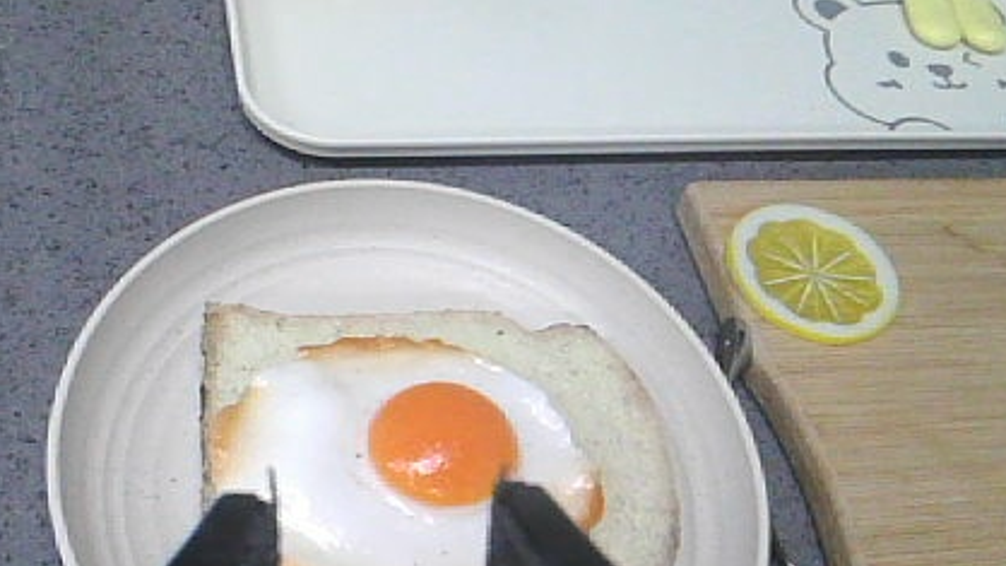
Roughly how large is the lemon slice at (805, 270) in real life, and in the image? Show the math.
Physical size ≈ 5.8 cm
Opposite edges: (730, 240), (896, 306)
Size in the image = √((896 − 730)² + (306 − 240)²) = 179 px
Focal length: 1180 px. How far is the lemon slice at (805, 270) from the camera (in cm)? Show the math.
Depth = focal length × physical size / size in the image = 1180 × 5.8 / 179 = 38.2 cm
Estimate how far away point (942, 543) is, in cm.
34.3
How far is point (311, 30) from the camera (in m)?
0.471
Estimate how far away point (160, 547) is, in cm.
31.9
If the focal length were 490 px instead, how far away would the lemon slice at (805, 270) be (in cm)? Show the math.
Depth = focal length × physical size / size in the image = 490 × 5.8 / 179 = 15.9 cm
